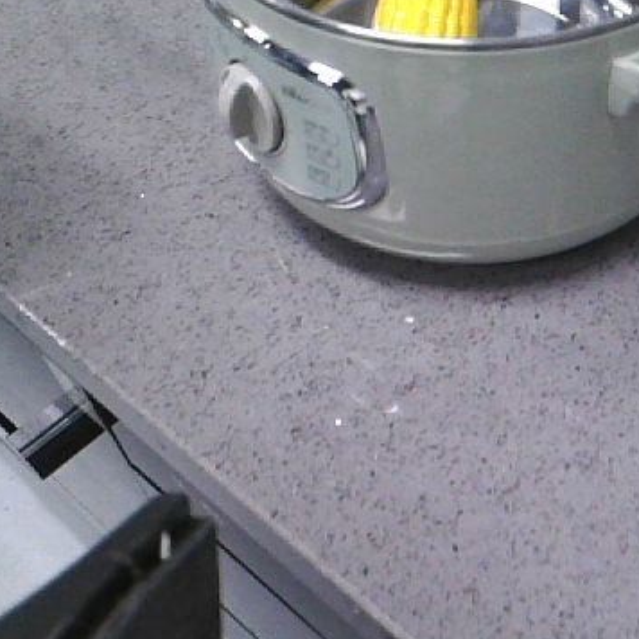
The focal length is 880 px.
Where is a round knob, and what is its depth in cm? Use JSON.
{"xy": [246, 105], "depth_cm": 36.8}
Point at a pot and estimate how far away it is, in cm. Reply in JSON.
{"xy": [514, 140], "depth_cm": 34.7}
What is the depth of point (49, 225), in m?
0.453
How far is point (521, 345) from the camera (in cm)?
39.8
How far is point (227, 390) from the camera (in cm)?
38.5
